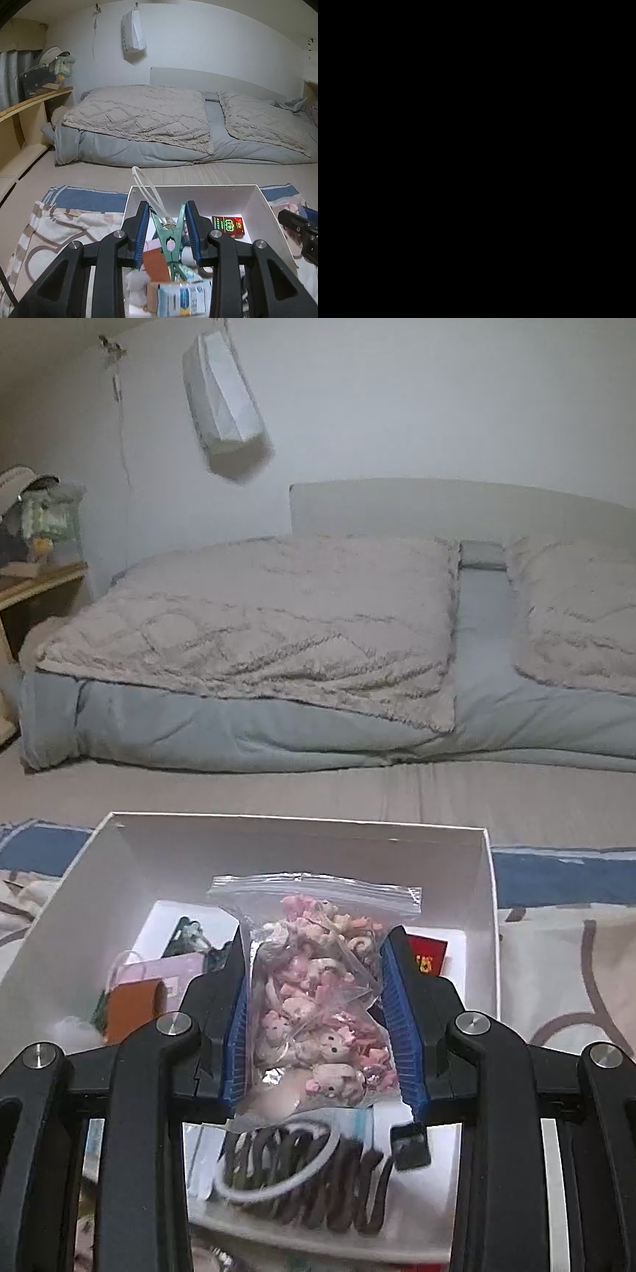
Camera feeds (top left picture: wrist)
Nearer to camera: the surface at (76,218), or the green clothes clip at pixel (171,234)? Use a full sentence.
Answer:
For the surface at (76,218) versus the green clothes clip at pixel (171,234), closer to the camera is the green clothes clip at pixel (171,234).
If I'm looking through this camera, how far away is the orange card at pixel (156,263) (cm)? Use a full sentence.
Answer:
The z-distance from the camera to the orange card at pixel (156,263) is 25 centimetres.
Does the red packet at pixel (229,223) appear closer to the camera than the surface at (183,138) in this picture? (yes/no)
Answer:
yes
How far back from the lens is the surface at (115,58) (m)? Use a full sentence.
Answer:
Relative to the camera, the surface at (115,58) sits at a depth of 0.80 metres.
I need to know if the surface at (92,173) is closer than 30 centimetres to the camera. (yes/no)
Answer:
no
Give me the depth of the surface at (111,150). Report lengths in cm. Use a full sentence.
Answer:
The range from the camera to the surface at (111,150) is 60 centimetres.
